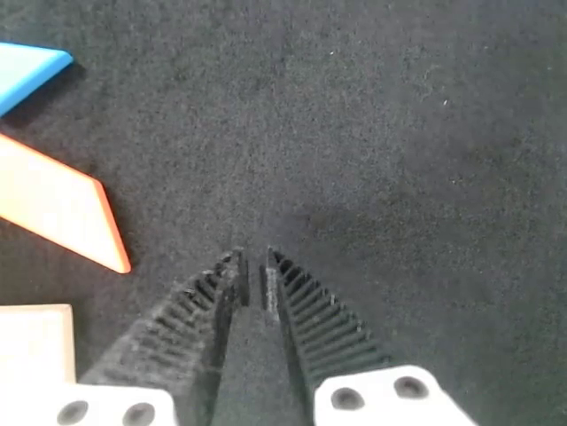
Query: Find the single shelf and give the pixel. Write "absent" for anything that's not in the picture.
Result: absent
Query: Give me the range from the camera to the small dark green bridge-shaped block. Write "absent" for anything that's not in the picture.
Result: absent
